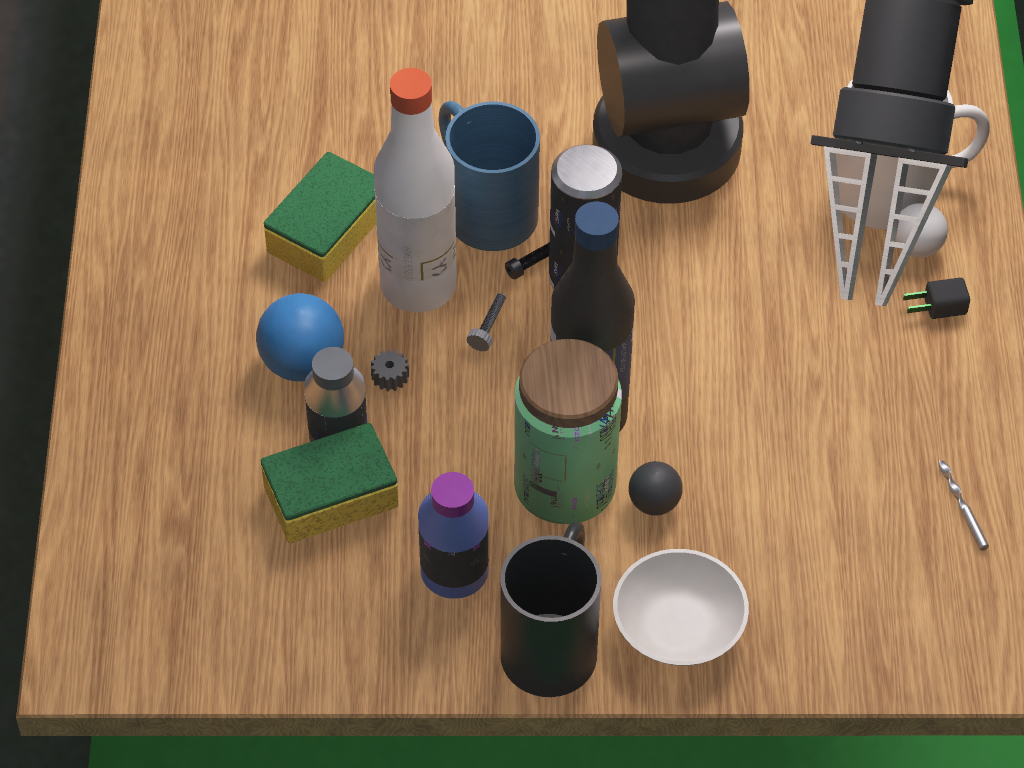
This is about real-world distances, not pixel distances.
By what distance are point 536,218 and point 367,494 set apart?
303 millimetres

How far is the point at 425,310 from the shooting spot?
2.140 metres

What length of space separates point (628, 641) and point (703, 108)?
1.467 feet

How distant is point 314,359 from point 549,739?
0.825m

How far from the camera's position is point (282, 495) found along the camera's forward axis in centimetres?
199.6

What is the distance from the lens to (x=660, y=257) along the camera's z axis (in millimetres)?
2174

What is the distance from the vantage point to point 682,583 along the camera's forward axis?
6.523 ft

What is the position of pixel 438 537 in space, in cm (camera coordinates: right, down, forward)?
(-5.2, 10.8, 193.0)

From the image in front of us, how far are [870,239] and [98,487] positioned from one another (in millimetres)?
638

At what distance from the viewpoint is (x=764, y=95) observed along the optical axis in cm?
227.5

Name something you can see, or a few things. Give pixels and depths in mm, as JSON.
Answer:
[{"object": "jar", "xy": [566, 431], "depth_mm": 1929}, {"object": "bottle", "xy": [453, 537], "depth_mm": 1928}]

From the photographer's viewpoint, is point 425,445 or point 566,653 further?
point 425,445

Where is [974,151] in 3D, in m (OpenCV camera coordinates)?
(0.367, -0.185, 2.188)

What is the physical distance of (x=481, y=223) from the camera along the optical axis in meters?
2.151

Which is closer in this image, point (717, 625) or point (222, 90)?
point (717, 625)

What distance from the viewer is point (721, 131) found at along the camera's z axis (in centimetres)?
220.5

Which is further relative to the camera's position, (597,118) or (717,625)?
(597,118)

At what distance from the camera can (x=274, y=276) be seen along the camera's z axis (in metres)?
2.162
